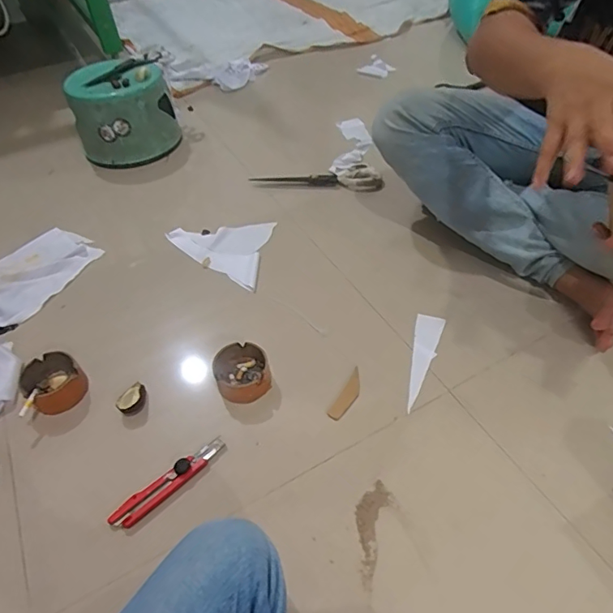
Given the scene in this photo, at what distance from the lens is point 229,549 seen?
0.457 metres

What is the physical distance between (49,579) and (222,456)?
0.246 m

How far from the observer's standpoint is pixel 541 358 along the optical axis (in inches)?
28.89

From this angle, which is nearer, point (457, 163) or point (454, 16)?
point (457, 163)

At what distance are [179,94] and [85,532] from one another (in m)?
1.354

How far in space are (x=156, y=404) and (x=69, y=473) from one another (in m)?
0.147

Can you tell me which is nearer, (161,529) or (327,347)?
(161,529)

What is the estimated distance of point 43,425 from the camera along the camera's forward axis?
715mm

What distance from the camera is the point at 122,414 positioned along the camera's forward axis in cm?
70.2

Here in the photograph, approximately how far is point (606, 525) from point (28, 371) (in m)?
0.825

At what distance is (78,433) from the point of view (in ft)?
2.297

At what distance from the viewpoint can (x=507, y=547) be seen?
557 millimetres

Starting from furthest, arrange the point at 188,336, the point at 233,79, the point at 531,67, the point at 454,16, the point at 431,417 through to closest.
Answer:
the point at 454,16
the point at 233,79
the point at 188,336
the point at 431,417
the point at 531,67

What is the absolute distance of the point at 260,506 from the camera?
2.010 ft

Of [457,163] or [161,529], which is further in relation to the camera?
[457,163]

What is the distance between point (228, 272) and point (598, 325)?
0.623 metres

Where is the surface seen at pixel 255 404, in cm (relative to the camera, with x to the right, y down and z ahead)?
(-7.7, 14.7, 70.5)

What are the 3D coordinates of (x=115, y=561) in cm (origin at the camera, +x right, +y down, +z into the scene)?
(-23.4, 31.2, 57.5)

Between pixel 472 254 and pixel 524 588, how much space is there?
1.879ft

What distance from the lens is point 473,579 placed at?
540 millimetres

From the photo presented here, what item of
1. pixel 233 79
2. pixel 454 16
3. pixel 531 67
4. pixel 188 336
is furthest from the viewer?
pixel 454 16

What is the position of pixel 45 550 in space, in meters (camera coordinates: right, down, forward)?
(-0.331, 0.308, 0.595)

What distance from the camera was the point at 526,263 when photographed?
827 mm
